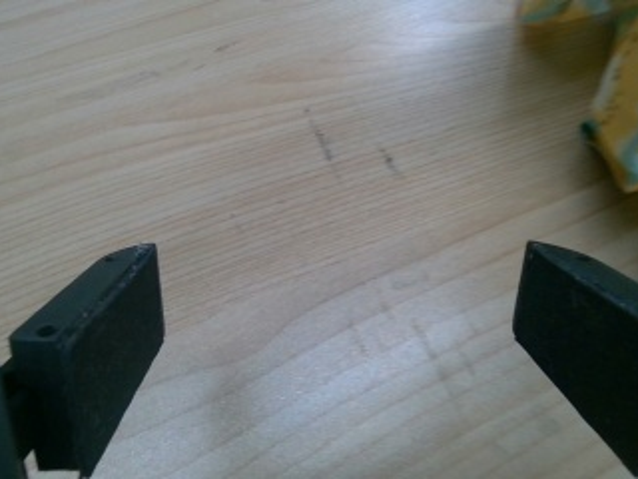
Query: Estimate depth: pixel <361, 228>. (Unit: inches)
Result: Looks like 6.2 in.
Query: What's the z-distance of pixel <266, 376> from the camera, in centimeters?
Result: Roughly 13.4 cm from the viewpoint.
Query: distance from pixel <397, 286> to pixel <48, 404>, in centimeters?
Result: About 10.9 cm, straight-line.
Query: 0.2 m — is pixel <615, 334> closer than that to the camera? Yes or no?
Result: Yes
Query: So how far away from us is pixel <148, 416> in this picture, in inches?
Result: Its depth is about 5.1 in.
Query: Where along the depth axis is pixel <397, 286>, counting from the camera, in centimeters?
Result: 14.7 cm or so.
